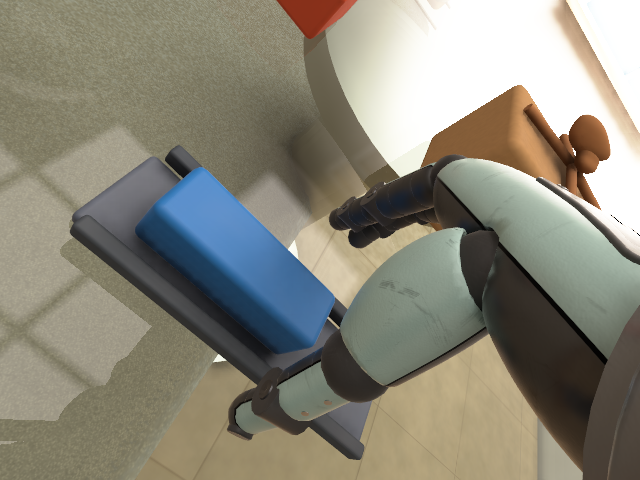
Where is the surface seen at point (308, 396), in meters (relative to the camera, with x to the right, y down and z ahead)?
(-0.003, 0.040, 0.095)

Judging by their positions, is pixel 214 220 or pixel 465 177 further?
pixel 214 220

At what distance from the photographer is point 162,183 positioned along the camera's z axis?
17.8 cm

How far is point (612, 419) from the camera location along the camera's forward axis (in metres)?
0.042

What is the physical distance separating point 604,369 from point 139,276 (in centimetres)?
14.8

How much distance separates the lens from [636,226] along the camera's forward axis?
2.309 metres

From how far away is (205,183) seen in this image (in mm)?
156

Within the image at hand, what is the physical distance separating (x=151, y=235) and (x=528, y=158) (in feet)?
0.841

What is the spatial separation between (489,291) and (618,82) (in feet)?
9.405

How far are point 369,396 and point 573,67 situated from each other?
2.945 m

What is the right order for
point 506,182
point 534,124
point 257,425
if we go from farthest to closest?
point 534,124
point 257,425
point 506,182

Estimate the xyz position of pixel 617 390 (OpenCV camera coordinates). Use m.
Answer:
(0.034, 0.017, 0.043)

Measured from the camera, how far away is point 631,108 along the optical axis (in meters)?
2.230

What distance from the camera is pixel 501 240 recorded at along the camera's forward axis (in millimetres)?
71

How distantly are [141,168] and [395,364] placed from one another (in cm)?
14.9

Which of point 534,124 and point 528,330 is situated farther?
point 534,124

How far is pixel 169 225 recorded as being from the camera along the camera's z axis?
0.468ft

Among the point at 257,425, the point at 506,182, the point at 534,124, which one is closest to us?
the point at 506,182

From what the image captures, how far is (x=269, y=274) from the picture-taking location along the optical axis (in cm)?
16.1

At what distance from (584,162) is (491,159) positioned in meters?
0.086

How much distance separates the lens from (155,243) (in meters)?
0.156

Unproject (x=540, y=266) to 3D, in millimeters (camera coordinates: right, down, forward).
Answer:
(36, 4, 61)

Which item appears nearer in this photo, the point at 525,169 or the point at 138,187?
the point at 138,187
